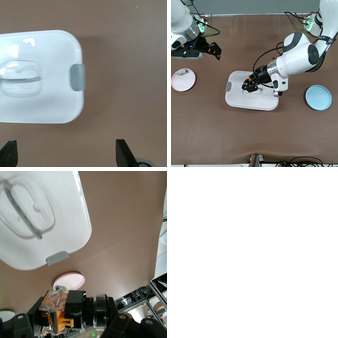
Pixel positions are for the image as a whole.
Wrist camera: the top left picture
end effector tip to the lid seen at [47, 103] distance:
28.8 cm
